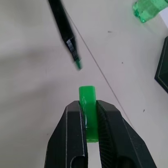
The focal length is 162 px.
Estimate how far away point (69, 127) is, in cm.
6.9
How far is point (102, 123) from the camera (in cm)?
7.5
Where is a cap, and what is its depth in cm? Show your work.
Location: (88, 102)
Edges: (86, 85), (92, 142)
Size in the image = √((92 - 86)² + (142 - 85)²) = 57 px
Physical size ≈ 3.3 cm
Depth = focal length × physical size / size in the image = 162 × 3.3 / 57 = 9.4 cm
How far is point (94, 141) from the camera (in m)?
0.091
